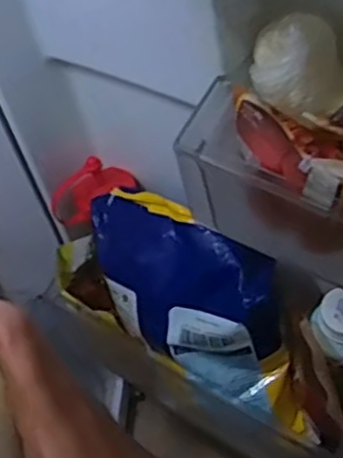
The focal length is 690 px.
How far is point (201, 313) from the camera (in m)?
0.572
